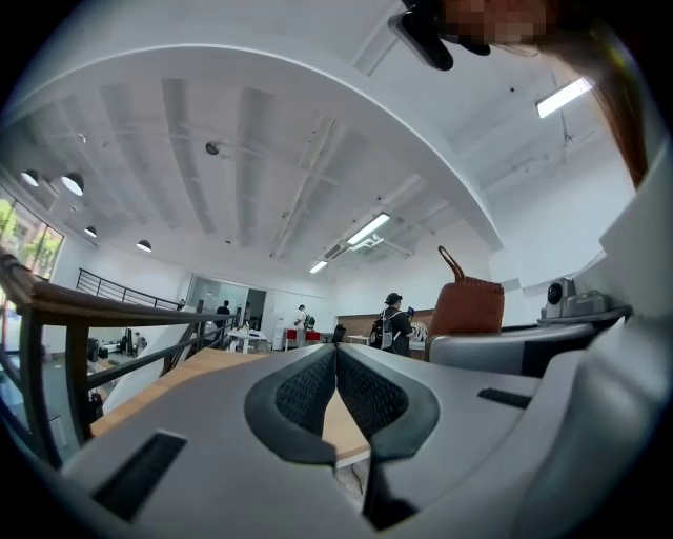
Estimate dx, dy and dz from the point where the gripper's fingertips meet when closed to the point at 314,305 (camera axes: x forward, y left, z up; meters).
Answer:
(6.119, 0.764, -1.403)

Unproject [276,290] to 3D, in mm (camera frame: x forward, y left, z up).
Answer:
(5885, 2217, -796)

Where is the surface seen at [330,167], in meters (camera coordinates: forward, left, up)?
(2.424, 0.054, 1.709)

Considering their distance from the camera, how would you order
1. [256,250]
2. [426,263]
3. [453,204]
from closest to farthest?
1. [453,204]
2. [426,263]
3. [256,250]

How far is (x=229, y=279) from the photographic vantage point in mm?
5378

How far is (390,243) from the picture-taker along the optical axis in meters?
3.266

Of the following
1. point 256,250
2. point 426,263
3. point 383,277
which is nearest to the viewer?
point 426,263

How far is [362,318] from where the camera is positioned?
4.988 m

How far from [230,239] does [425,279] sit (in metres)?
6.390

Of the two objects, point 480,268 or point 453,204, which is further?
point 480,268

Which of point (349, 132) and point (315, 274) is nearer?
point (349, 132)

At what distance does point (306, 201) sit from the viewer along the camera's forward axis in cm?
322.4

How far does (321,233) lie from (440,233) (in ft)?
9.749

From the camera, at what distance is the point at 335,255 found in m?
4.002

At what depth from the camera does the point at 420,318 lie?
3.321 metres

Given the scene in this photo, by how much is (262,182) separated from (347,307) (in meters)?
4.638

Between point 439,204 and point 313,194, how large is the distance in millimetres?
2501

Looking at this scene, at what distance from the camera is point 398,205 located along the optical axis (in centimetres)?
291.3

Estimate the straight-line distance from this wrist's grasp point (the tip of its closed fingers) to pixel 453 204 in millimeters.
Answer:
1788

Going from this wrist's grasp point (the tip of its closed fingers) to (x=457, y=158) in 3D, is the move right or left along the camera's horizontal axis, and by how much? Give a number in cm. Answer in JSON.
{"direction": "right", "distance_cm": 167.3}

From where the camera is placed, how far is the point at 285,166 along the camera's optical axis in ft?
8.241

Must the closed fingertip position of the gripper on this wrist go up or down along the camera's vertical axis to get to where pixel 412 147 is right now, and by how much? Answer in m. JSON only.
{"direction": "up", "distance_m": 0.891}

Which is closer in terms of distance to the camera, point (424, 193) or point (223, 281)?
point (424, 193)

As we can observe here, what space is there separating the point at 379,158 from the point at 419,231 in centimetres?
196.4

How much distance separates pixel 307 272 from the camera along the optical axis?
21.162 ft

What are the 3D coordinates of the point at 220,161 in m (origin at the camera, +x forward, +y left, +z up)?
(2.425, 2.268, 2.155)

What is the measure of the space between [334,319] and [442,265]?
4538 mm
